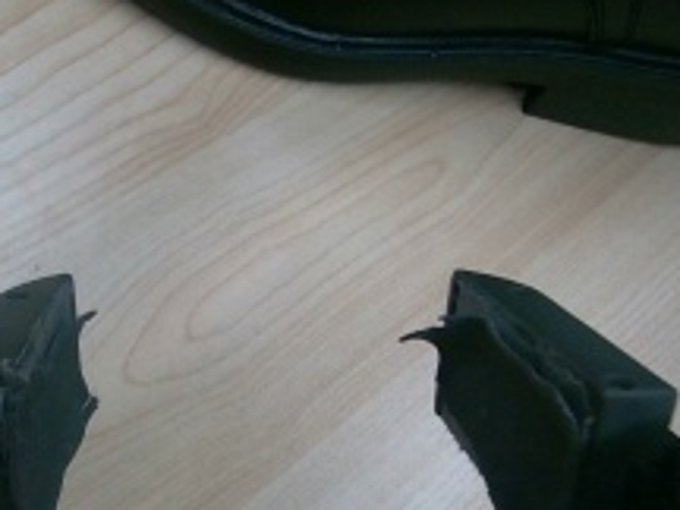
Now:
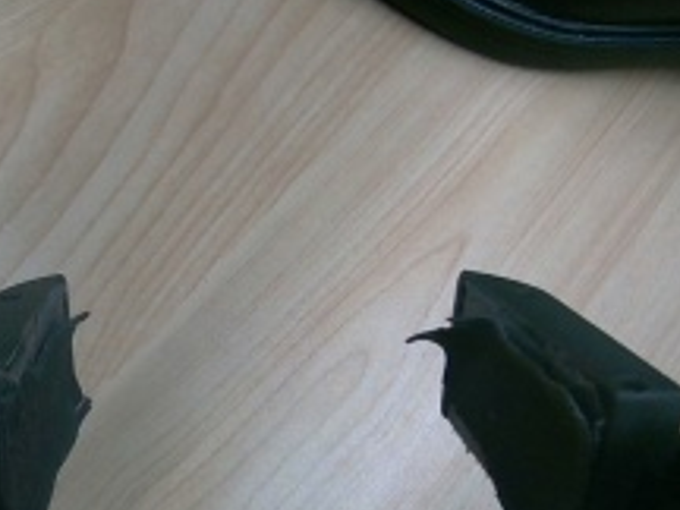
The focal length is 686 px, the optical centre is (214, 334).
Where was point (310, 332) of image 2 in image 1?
[398, 137]
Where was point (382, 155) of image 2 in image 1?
hidden
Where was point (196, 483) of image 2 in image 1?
[286, 228]
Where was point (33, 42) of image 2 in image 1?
out of view
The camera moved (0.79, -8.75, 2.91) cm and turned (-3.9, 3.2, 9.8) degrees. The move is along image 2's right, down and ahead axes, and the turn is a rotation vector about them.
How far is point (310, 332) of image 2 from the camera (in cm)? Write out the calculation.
In image 1: (398, 137)
Lens distortion: small
With the camera's turn undone = (398, 137) rotated by (3.9, -3.2, -9.8) degrees = (321, 62)
Shift in y = 62 − 332 = -270 px
Pixels from centre = 62 − 334 = -272 px
Depth = (focal length × move down − pixels from centre × move ahead) / shift = (686 × (-8.75) − (-272) × 2.91) / (-270) = (-6002.5 − (-791.52)) / (-270) = -5210.98 / (-270) = 19.3 cm
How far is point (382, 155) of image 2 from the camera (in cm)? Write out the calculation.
In image 1: hidden, so can't triangulate
Depth ≈ 20.9 cm
